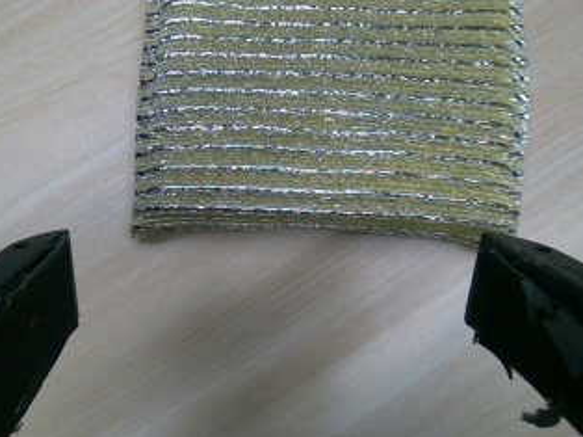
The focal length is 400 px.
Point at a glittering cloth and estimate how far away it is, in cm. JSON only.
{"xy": [333, 108], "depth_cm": 14.4}
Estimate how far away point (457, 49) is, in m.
0.146
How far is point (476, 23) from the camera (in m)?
0.147
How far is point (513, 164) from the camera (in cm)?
13.9
